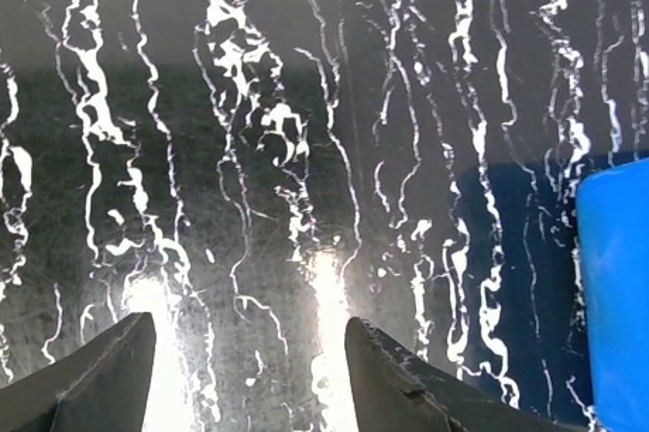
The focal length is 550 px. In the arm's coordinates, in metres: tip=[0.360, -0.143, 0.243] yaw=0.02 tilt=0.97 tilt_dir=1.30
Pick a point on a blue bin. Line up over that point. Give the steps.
Blue bin: pixel (641, 211)
Going straight down, the gripper lands at: (115, 300)
Gap right in the image ≈ 0.412 m
Gap up in the image ≈ 0.076 m
Image right, in the arm's axes = (cos(yaw), sin(yaw)) = (cos(0.02), sin(0.02)) = (1.000, 0.020)
Image up, in the arm's axes = (-sin(yaw), cos(yaw)) = (-0.020, 1.000)
Move = gap right × image right + gap up × image up = 0.412 × (1.000, 0.020) + 0.076 × (-0.020, 1.000) = (0.410, 0.084) m
Target = tip + move = (0.360, -0.143) + (0.410, 0.084) = (0.770, -0.059) m
Distance to move = √(0.410² + 0.084²) = 0.419 m
Lined up before the move (within 0.02 m)? 0.419 ≥ 0.02, so no
